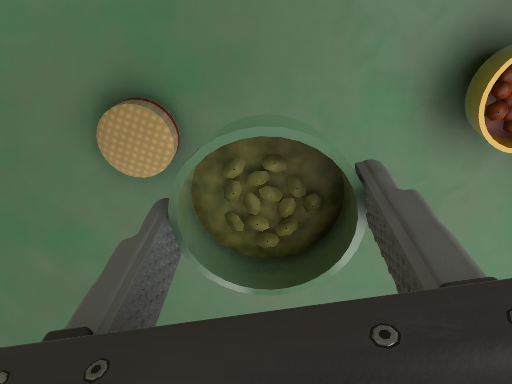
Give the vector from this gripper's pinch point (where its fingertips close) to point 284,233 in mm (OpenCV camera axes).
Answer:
(8, 16, 6)

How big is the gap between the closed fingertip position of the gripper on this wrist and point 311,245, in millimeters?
34

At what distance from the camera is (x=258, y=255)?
0.17 meters

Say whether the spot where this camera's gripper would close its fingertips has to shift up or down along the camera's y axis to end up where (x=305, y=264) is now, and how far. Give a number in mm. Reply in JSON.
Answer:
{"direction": "down", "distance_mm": 30}

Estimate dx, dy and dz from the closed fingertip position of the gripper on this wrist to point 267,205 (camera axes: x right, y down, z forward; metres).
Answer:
(0.000, 0.003, 0.004)

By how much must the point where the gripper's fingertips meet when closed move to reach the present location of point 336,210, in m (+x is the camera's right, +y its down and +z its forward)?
(0.031, 0.005, 0.004)

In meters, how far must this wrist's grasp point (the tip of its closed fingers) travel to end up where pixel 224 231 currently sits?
0.03

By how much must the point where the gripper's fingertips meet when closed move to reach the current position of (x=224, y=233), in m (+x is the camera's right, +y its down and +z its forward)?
(-0.020, 0.016, 0.012)

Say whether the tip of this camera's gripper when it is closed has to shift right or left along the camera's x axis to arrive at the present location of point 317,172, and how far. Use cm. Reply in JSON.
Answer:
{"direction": "right", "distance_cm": 2.1}

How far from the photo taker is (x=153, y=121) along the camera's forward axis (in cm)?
27.5

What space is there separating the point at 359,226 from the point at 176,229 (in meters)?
0.07

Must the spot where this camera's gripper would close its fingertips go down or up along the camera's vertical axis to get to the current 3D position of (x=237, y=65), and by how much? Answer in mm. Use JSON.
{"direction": "up", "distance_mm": 104}

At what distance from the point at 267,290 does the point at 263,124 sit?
74 mm

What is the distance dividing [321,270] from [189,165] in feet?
0.24

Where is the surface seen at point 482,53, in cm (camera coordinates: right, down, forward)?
(17.2, -10.5, 26.4)

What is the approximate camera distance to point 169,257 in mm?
133

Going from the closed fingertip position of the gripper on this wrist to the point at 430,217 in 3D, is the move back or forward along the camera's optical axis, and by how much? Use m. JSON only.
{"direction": "back", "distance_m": 0.053}

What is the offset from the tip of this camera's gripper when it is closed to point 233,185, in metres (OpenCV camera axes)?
(-0.014, -0.006, -0.004)

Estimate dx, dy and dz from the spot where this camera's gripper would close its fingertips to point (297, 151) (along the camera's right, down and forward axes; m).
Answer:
(0.012, -0.020, -0.009)

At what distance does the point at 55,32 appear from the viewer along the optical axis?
26.9cm
